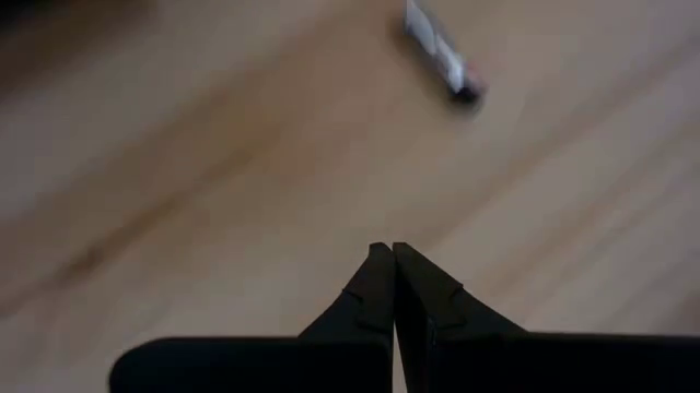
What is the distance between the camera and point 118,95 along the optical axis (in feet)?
0.357

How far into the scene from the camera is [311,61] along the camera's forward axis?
0.121 metres

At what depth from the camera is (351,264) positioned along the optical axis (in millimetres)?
137

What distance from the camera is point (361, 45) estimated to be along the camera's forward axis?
0.125m

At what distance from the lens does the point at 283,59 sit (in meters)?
0.119

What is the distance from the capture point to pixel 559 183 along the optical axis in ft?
0.508

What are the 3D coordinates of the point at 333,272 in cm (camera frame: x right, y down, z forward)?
(-0.7, 2.8, 13.5)

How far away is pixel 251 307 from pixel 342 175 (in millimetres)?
59

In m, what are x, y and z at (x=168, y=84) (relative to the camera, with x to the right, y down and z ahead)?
(-0.058, -0.037, 0.112)

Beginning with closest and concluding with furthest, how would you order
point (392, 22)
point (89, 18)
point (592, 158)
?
point (89, 18) < point (392, 22) < point (592, 158)

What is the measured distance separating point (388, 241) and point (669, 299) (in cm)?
16.2

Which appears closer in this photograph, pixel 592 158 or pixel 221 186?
pixel 221 186

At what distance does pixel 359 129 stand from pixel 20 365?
13.6 centimetres

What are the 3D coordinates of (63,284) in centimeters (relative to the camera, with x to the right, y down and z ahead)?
(-9.3, 2.7, 11.3)

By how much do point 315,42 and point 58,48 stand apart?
7.7 centimetres

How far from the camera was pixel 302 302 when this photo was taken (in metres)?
0.134

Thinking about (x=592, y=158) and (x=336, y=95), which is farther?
(x=592, y=158)

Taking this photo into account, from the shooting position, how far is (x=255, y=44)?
116mm

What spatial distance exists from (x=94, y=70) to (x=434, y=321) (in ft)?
0.391

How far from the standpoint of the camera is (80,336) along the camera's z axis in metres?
0.117

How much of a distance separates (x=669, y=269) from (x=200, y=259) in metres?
0.224

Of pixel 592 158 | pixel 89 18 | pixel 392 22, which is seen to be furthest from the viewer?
pixel 592 158

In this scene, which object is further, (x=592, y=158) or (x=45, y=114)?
(x=592, y=158)
